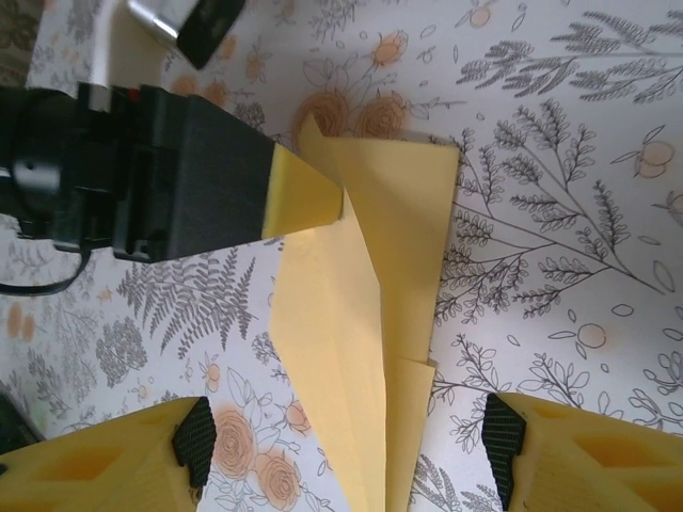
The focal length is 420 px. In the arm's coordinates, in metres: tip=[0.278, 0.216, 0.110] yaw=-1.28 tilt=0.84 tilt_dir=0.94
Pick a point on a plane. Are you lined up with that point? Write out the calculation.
Plane: pixel (363, 277)
Going straight down, the gripper lands at: (480, 377)
Gap right in the image ≈ -0.046 m
Gap up in the image ≈ 0.044 m
Image right, in the arm's axes = (cos(yaw), sin(yaw)) = (cos(-1.28), sin(-1.28)) = (0.287, -0.958)
Image up, in the arm's axes = (-sin(yaw), cos(yaw)) = (0.958, 0.287)
Move = gap right · image right + gap up · image up = -0.046 · (0.287, -0.958) + 0.044 · (0.958, 0.287) = (0.029, 0.057) m
New position = tip + move = (0.278, 0.216) + (0.029, 0.057) = (0.307, 0.273) m
Length of the move = √(0.029² + 0.057²) = 0.064 m
Lined up (within 0.02 m)? 0.064 ≥ 0.02, so no
